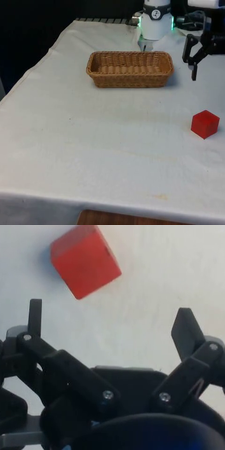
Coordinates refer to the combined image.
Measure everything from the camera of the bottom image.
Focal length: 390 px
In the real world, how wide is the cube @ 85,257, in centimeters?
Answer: Approx. 5 cm
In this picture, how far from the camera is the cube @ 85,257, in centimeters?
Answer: Approx. 35 cm
